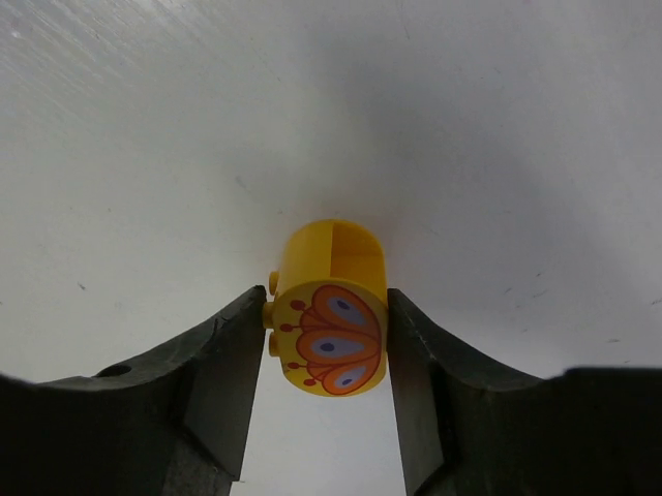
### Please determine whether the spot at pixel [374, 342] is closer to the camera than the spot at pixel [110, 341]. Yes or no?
yes

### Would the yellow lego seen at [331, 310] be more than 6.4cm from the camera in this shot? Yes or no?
yes

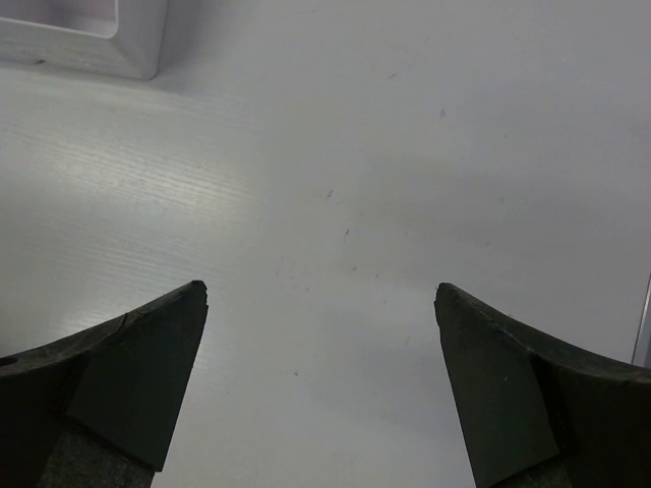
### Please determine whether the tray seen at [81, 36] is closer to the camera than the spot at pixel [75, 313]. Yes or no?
yes

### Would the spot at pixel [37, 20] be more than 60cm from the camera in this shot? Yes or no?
no

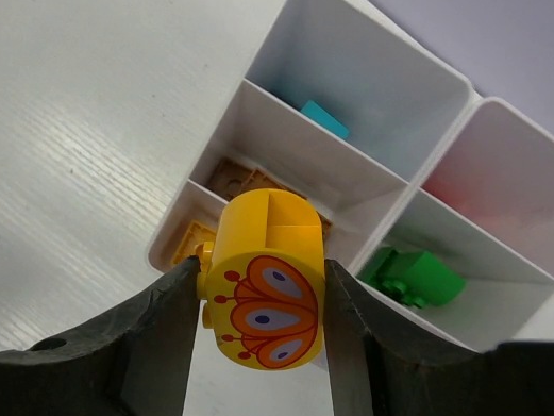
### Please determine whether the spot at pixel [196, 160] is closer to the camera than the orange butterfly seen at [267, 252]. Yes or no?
no

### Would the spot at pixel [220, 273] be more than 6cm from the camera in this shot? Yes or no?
yes

